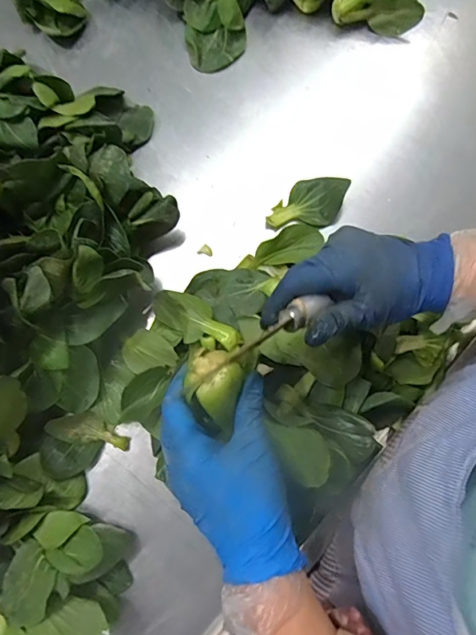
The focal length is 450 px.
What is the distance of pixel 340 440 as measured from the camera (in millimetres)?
393

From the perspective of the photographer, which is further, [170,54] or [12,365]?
[170,54]

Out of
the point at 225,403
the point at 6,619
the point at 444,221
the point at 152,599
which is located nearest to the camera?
the point at 225,403

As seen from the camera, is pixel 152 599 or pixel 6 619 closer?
pixel 6 619

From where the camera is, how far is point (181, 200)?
49.9 centimetres

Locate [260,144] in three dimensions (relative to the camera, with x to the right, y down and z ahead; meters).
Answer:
(0.026, -0.198, 0.506)

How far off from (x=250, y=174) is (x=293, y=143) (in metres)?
0.060

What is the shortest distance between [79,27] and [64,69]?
0.050 meters

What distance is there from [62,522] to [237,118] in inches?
18.14

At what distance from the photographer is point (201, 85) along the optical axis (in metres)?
0.513

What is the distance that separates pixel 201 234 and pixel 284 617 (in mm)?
360

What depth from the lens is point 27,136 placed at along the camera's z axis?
417 mm

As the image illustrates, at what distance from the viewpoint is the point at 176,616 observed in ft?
1.397

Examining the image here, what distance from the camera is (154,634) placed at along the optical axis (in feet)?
1.401

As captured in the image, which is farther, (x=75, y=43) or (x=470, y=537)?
(x=75, y=43)

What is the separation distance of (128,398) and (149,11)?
45.5 centimetres

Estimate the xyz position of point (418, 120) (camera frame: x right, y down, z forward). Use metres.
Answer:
(0.204, -0.223, 0.505)

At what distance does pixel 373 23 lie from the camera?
51.2cm

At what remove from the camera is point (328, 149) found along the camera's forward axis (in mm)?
498

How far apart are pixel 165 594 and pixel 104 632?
0.061 m

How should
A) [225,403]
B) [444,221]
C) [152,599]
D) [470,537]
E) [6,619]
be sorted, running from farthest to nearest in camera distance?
[444,221] > [152,599] > [6,619] > [225,403] > [470,537]

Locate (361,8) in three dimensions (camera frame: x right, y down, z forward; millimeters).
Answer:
(140, -351, 501)

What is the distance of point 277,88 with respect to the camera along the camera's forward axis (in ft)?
1.686
